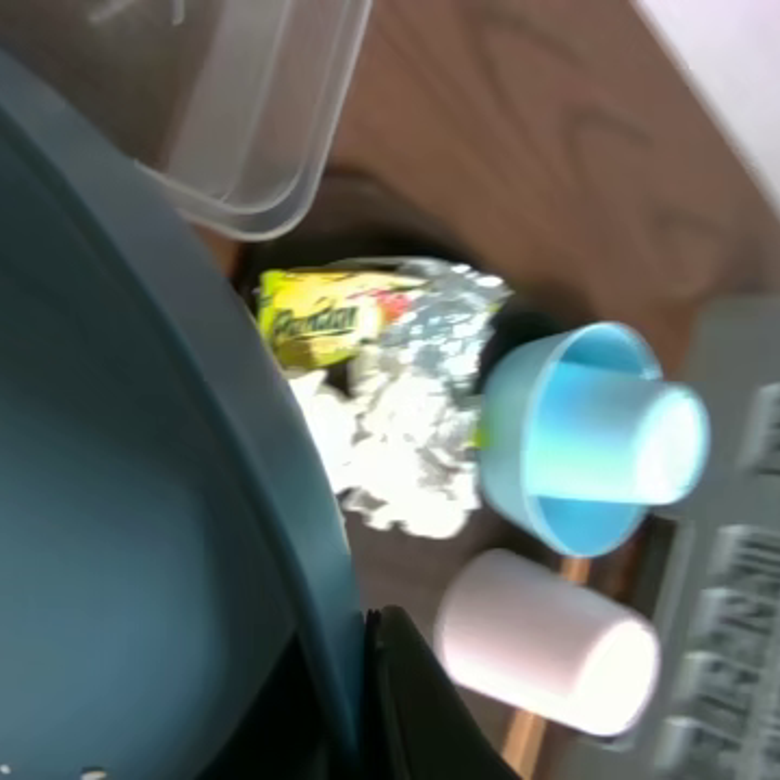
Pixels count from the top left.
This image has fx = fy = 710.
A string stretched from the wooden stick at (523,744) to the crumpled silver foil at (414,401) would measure 243 millimeters.
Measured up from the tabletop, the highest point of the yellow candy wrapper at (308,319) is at 34 millimeters.
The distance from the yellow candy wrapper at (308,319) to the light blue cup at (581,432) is 146 millimeters.
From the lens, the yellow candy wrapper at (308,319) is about 269 millimeters away.
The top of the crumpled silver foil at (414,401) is 42 millimeters above the tabletop.
